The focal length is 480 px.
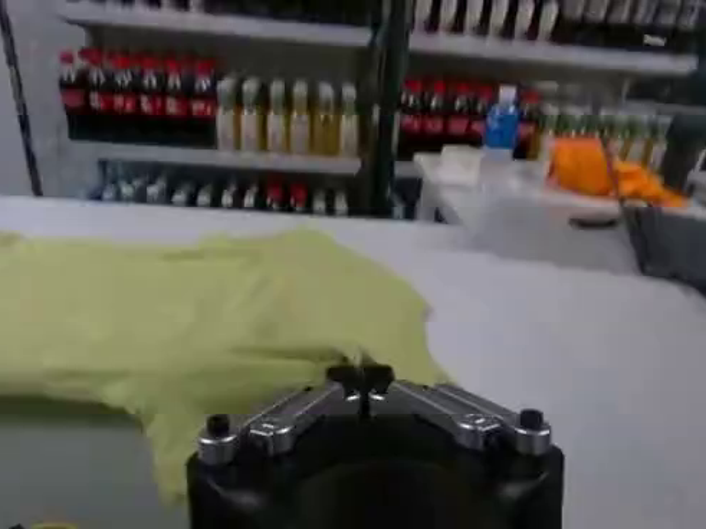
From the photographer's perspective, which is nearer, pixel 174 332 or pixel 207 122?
pixel 174 332

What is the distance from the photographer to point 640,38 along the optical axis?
1453mm

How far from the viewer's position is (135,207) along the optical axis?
0.73 meters

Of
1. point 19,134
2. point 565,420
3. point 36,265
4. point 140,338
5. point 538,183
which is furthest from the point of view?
point 19,134

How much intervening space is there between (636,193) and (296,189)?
0.94 m

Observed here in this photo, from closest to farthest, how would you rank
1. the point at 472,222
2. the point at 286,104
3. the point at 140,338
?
the point at 140,338
the point at 472,222
the point at 286,104

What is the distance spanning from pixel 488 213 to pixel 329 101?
73.7 cm

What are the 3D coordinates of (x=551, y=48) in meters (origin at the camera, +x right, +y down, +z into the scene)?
(0.567, -0.618, 1.371)

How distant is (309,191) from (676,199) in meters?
1.01

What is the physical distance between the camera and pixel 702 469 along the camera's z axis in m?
0.33

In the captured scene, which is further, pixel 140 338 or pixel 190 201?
pixel 190 201

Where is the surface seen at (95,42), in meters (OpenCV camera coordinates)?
(-0.854, -0.735, 1.567)

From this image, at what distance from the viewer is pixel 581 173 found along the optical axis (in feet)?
3.42

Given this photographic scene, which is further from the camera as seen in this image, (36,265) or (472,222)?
(472,222)

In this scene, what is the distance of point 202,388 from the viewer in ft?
1.17

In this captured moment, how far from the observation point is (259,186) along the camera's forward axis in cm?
161.3

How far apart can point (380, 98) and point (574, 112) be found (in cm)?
63.8

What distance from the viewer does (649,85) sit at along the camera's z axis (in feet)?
5.27

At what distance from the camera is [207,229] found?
0.68 m

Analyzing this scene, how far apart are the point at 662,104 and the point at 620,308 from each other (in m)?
1.36

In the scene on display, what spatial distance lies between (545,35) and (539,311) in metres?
1.18

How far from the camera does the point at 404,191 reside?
1.49 m

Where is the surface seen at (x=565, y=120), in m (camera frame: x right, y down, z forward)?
(0.650, -0.441, 1.465)
